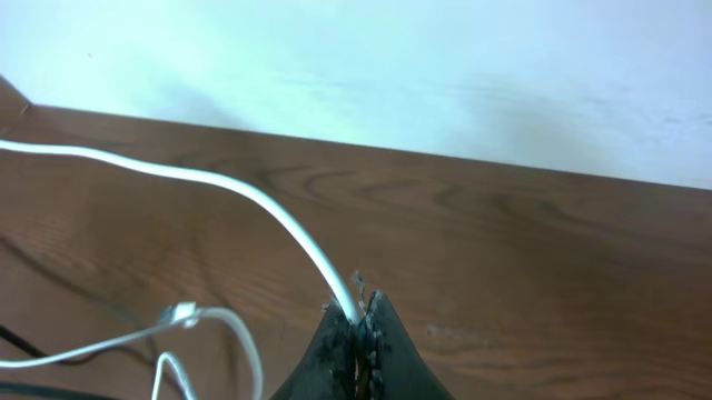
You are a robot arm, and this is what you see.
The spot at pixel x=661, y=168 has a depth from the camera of 0.545 m.
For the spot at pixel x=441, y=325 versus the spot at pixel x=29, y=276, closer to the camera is the spot at pixel x=441, y=325.
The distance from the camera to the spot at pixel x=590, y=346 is 0.457 m.
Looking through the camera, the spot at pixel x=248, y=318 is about 0.535 m away.
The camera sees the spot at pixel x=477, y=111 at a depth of 0.554 m.
